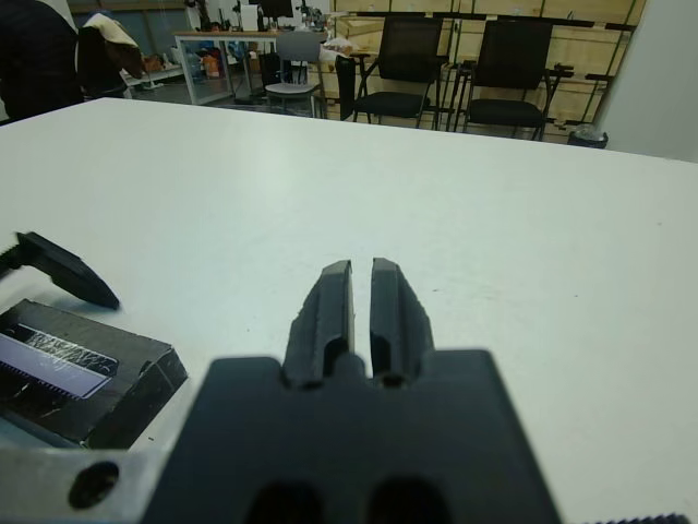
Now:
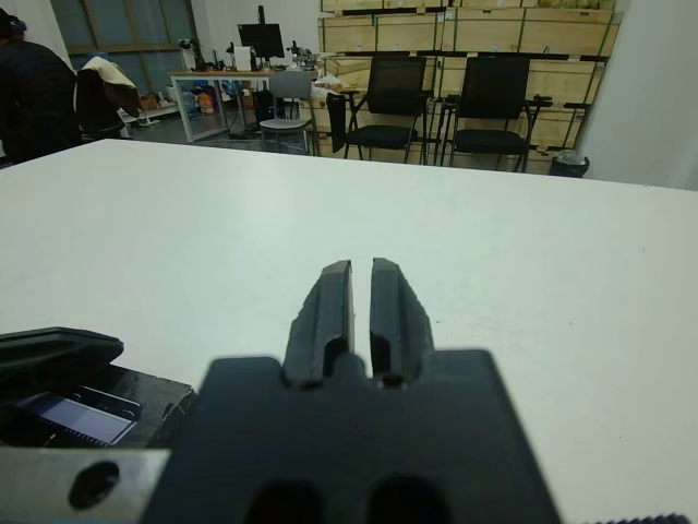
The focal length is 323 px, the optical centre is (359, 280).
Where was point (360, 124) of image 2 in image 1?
[370, 91]
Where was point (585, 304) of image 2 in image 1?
[594, 277]
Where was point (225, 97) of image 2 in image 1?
[231, 60]
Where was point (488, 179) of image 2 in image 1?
[501, 147]
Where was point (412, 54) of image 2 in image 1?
[428, 15]
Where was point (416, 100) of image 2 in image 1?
[429, 66]
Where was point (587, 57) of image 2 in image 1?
[613, 25]
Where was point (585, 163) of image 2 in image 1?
[603, 139]
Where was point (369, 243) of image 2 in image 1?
[372, 210]
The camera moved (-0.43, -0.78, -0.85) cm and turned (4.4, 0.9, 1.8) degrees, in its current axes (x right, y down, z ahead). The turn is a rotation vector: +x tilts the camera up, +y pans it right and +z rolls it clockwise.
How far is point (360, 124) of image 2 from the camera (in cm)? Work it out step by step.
Match in image 1: (370, 91)
Lens distortion: small
Without the rotation = (370, 91) rotated by (-4.4, -0.9, -1.8) degrees = (359, 123)
Shift in x = 359 - 360 = -1 px, too small to triangulate
Estimated depth ~ 252.2 cm
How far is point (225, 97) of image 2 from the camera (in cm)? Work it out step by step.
Match in image 1: (231, 60)
Lens distortion: small
Without the rotation = (231, 60) rotated by (-4.4, -0.9, -1.8) degrees = (225, 97)
Shift in x = 225 - 225 = 0 px, too small to triangulate
Estimated depth ~ 363.1 cm
